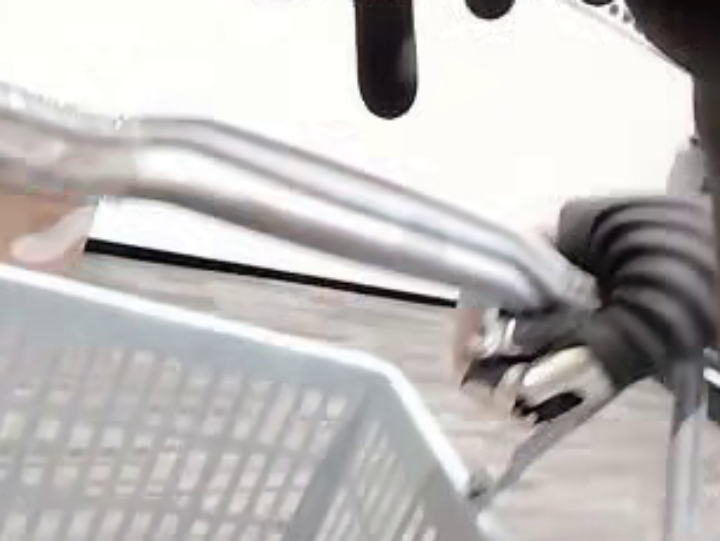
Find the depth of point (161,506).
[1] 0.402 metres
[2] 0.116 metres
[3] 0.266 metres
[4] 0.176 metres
1
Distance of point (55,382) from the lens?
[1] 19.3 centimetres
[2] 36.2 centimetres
2
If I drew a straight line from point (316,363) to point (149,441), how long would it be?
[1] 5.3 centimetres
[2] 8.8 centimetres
2
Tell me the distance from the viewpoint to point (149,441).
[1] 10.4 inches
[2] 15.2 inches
2
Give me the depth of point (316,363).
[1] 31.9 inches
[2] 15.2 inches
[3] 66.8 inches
2
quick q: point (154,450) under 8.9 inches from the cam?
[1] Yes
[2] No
2
